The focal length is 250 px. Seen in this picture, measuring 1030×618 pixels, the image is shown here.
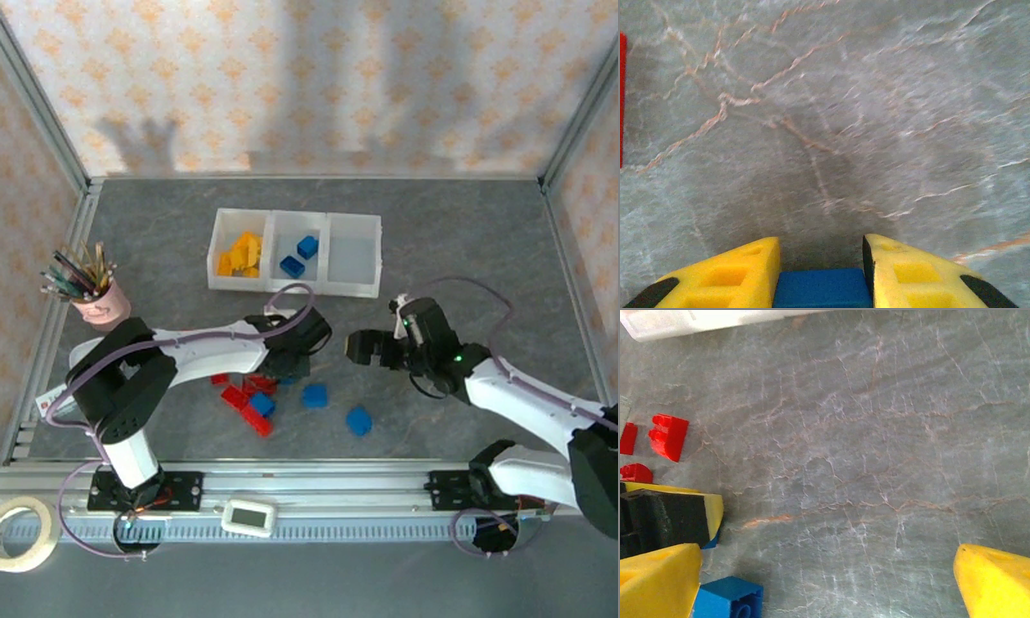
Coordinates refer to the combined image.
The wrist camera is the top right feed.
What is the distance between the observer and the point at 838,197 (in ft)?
0.31

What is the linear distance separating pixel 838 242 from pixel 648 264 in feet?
0.24

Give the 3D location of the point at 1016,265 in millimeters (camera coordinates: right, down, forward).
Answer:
(79, 45, 102)

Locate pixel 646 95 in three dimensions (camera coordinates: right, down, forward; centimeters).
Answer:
(-6.3, -2.1, 8.9)

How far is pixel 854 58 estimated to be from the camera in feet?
0.29

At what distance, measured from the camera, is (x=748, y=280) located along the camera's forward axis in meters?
0.06

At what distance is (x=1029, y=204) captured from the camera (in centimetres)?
9.9

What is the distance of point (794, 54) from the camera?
89 millimetres

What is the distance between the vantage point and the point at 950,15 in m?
0.09

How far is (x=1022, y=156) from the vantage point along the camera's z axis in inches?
3.80

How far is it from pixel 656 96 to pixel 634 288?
7.4 cm

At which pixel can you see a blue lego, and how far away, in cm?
[822,290], 8.0 cm

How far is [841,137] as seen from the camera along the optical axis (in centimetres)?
9.3

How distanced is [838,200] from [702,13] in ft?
0.27
